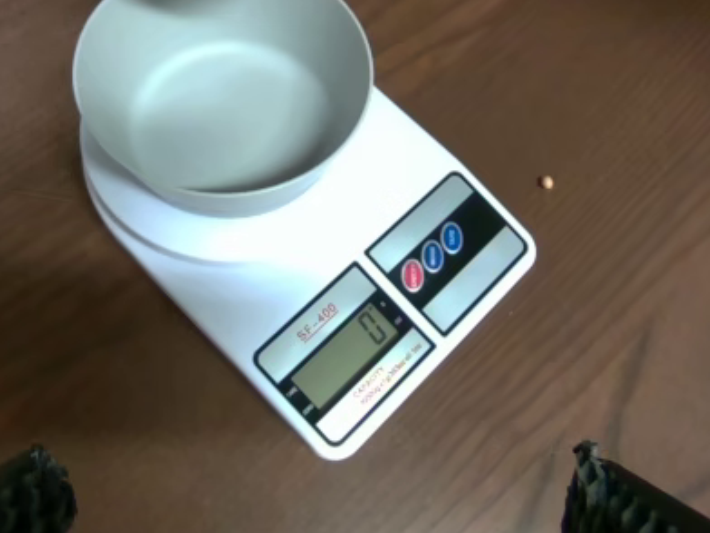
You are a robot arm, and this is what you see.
**How far off are the gripper fingertips from the white scale @ [337, 289]?**
183 mm

